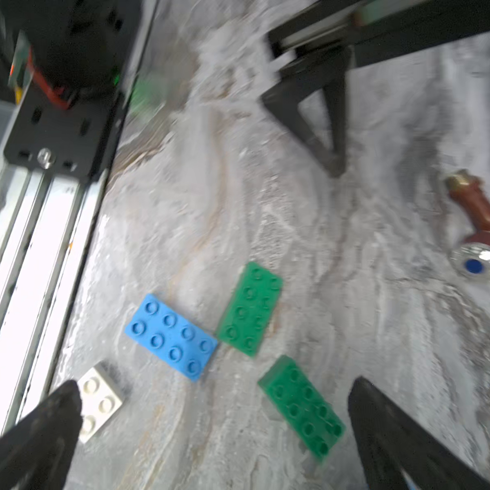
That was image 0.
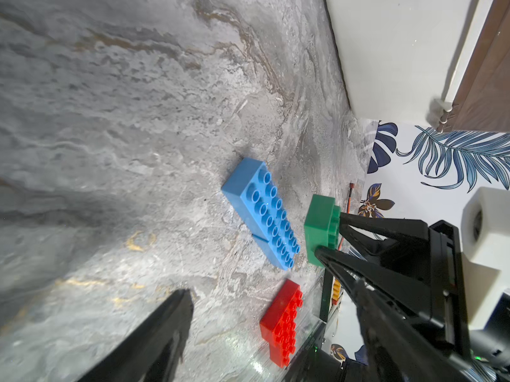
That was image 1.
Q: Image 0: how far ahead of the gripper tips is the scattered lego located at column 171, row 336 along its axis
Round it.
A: About 4 inches, forward only.
